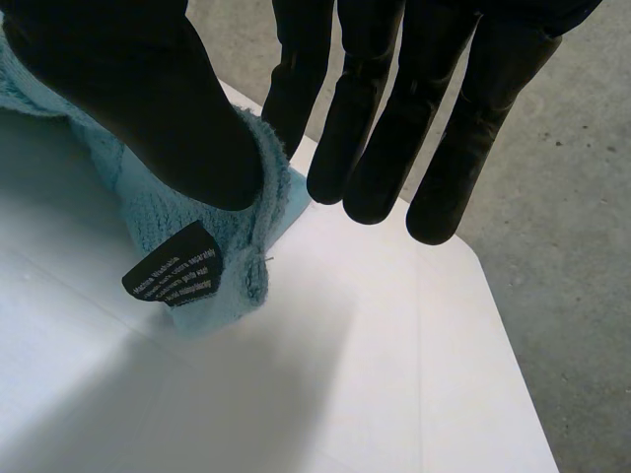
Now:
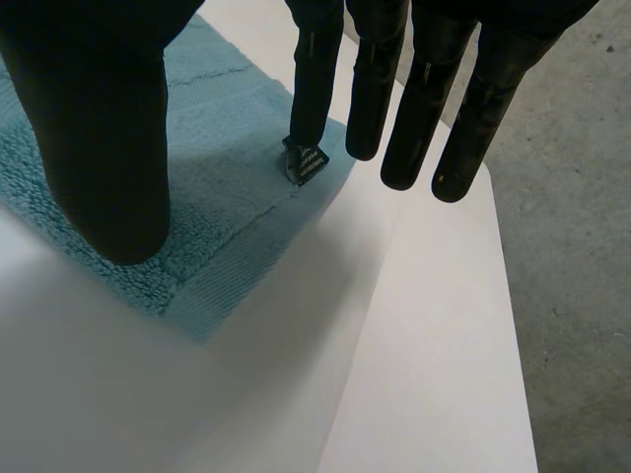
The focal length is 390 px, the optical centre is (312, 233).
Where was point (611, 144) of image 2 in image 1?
[579, 219]
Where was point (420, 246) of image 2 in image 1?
[447, 369]
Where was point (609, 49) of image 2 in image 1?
[558, 144]
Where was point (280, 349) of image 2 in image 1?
out of view
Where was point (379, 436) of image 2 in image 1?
out of view
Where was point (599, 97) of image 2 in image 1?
[559, 181]
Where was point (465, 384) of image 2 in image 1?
out of view
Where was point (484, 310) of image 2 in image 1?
[515, 420]
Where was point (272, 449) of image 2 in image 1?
out of view
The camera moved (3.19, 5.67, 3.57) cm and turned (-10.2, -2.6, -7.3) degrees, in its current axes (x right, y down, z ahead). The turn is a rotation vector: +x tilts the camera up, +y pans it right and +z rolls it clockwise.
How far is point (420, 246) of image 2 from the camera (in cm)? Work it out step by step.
Match in image 1: (447, 369)
Lens distortion: small
Corrected for the turn = (447, 369) rotated by (10.2, 2.6, 7.3) degrees = (447, 313)
Disparity in y = 313 − 246 = 67 px
Pixels from centre = 313 − 233 = 80 px
Depth = (focal length × move down − pixels from centre × move ahead) ÷ disparity = (390 × 5.67 − 80 × 3.57) ÷ 67 = (2211.3 − 285.6) ÷ 67 = 1925.7 ÷ 67 = 28.7 cm
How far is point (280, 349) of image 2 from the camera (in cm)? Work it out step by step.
Match in image 1: out of view, so can't triangulate
Estimated depth ≈ 15.5 cm
